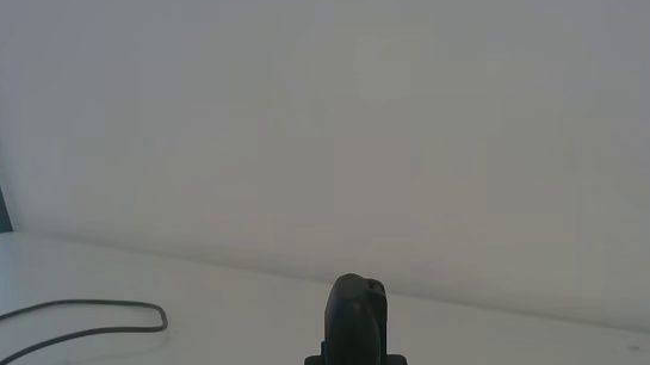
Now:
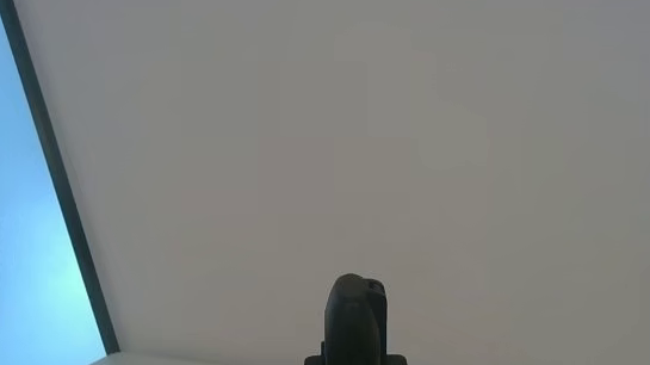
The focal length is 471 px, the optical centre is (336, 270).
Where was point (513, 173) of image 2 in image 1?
[447, 79]
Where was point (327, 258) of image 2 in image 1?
[255, 146]
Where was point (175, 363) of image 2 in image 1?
[81, 244]
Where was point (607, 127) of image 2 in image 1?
[537, 44]
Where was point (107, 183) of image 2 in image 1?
[3, 30]
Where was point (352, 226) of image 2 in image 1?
[284, 114]
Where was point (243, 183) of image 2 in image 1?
[171, 52]
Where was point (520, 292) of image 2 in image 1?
[436, 197]
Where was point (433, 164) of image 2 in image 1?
[373, 58]
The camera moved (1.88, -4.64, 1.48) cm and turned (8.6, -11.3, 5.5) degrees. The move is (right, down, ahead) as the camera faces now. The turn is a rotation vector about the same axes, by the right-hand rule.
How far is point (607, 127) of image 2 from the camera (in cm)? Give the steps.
In image 1: (537, 44)
Lens distortion: small
Corrected for the turn = (537, 44) rotated by (-8.6, 11.3, -5.5) degrees = (619, 84)
Shift in y = 84 - 127 = -43 px
Pixels from centre = 84 - 270 = -186 px
Depth = (focal length * move down - pixels from centre * move ahead) / shift = (471 * (-4.64) - (-186) * 1.48) / (-43) = (-2185.44 - (-275.28)) / (-43) = -1910.16 / (-43) = 44.4 cm
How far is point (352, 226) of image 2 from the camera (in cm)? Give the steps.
In image 1: (284, 114)
Lens distortion: small
Corrected for the turn = (284, 114) rotated by (-8.6, 11.3, -5.5) degrees = (367, 191)
Shift in y = 191 - 226 = -35 px
Pixels from centre = 191 - 270 = -79 px
Depth = (focal length * move down - pixels from centre * move ahead) / shift = (471 * (-4.64) - (-79) * 1.48) / (-35) = (-2185.44 - (-116.92)) / (-35) = -2068.52 / (-35) = 59.1 cm
